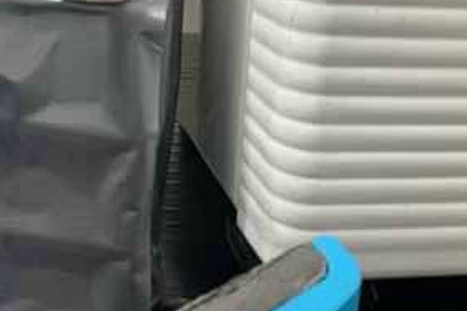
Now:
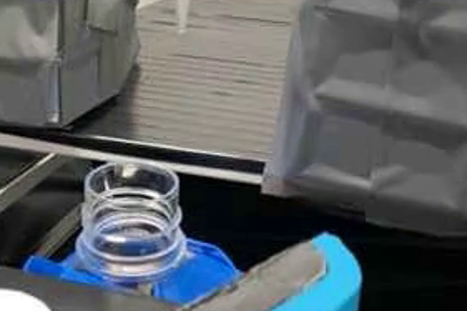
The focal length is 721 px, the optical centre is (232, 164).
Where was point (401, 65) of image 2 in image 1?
[2, 175]
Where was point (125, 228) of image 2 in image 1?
out of view
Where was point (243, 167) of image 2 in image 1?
out of view
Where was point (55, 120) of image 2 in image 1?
out of view
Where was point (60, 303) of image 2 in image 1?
out of view
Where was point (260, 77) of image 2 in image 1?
out of view
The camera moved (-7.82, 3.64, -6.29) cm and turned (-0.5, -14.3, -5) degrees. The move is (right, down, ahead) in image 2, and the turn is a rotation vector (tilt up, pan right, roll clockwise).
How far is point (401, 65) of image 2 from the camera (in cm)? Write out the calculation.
In image 1: (2, 175)
Lens distortion: small
Corrected for the turn = (2, 175) rotated by (0.5, 14.3, 5) degrees = (189, 157)
Parallax in x = 189 - 401 = -212 px
Pixels from centre = 189 - 232 = -43 px
Depth = (focal length * move right - pixels from centre * move ahead) / parallax = (721 * (-7.82) - (-43) * (-6.29)) / (-212) = (-5638.22 - 270.47) / (-212) = -5908.69 / (-212) = 27.9 cm
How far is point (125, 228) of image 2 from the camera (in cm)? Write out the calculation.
In image 1: out of view, so can't triangulate
Depth ~ 25.9 cm
